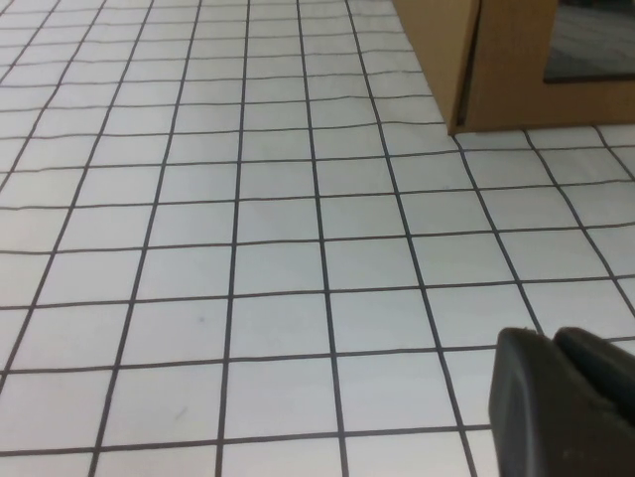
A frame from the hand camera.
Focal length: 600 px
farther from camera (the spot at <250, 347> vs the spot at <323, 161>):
spot at <323, 161>
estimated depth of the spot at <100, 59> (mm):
508
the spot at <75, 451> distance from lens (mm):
236
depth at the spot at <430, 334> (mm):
279
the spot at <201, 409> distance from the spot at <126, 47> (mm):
384
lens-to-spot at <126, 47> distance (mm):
525
